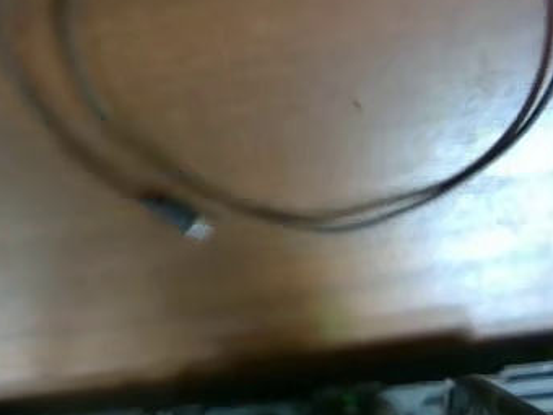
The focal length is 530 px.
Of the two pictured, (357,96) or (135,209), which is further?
(135,209)

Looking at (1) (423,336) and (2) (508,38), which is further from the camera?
(1) (423,336)

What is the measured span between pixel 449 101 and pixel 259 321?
18.2 centimetres

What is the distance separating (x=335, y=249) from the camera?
1.107ft

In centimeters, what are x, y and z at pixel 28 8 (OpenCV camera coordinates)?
(-12.5, -10.1, 25.2)

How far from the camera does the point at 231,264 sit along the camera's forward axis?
33.7cm

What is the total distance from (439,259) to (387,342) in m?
0.073

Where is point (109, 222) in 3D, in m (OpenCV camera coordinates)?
(-0.103, 0.009, 0.316)

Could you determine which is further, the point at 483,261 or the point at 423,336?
the point at 423,336

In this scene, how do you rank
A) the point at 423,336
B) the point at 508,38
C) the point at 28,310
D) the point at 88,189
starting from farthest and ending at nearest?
the point at 423,336, the point at 28,310, the point at 88,189, the point at 508,38

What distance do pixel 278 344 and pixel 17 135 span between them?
0.726 feet

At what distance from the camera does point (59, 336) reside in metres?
0.359

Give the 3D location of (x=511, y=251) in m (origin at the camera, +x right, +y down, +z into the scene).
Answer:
(0.142, 0.027, 0.346)

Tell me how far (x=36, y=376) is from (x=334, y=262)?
238 millimetres

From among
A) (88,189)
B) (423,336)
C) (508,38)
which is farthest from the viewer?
(423,336)

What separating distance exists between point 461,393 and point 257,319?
0.272m

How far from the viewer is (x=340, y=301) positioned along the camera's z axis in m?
0.358

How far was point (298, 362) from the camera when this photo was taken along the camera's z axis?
15.11 inches

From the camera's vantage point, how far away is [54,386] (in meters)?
0.384

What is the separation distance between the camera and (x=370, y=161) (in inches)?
12.14

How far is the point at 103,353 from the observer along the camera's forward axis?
14.58 inches

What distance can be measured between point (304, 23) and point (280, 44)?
0.016 meters

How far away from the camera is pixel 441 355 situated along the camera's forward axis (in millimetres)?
388
